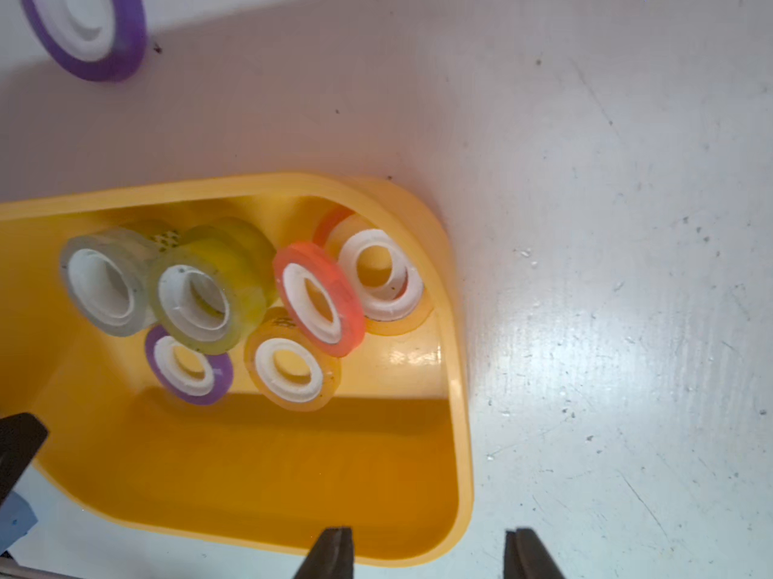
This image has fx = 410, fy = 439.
To reach the horizontal middle of the picture, the purple tape roll located at (x=207, y=388) must slide right.
From the camera's view, the yellow box located at (x=239, y=471) is located, with respect to the hand, on the left.
